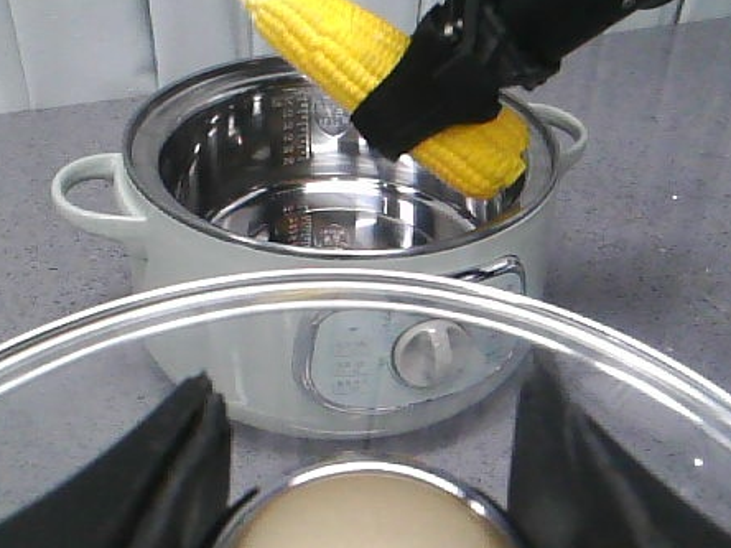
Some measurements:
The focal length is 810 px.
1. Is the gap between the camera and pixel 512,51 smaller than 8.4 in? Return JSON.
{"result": false}
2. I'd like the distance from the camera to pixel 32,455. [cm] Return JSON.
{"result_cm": 42.9}
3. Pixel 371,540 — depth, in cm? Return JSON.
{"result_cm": 9.7}
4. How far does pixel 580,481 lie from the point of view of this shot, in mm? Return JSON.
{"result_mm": 97}
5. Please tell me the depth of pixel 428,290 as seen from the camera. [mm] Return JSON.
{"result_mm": 215}
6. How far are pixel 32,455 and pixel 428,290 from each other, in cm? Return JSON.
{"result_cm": 30.0}
